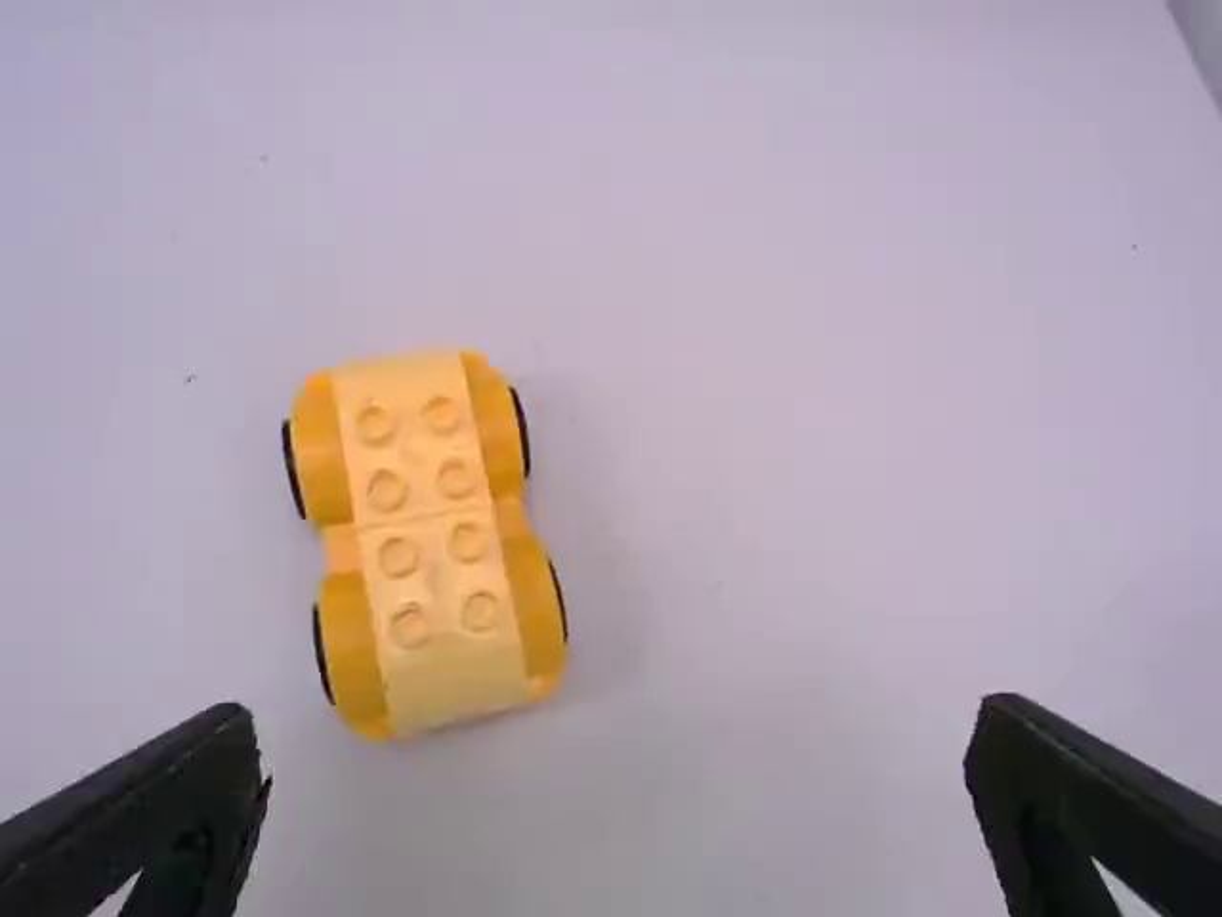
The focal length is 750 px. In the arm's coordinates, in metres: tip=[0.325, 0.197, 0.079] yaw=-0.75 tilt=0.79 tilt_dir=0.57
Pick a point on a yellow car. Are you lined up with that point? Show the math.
Yellow car: pixel (442, 575)
Where the gripper would land if lowered straight down: (518, 724)
Error right in the picture ≈ -0.022 m
Error up in the picture ≈ 0.033 m
Picture right, in the arm's axes = (cos(yaw), sin(yaw)) = (cos(-0.75), sin(-0.75)) = (0.732, -0.682)
Picture up, in the arm's axes = (-sin(yaw), cos(yaw)) = (0.682, 0.732)
Move = error right × picture right + error up × picture up = -0.022 × (0.732, -0.682) + 0.033 × (0.682, 0.732) = (0.006, 0.039) m
Target = tip + move = (0.325, 0.197) + (0.006, 0.039) = (0.331, 0.236) m
Length of the move = √(0.006² + 0.039²) = 0.039 m
Lined up (within 0.02 m)? 0.039 ≥ 0.02, so no
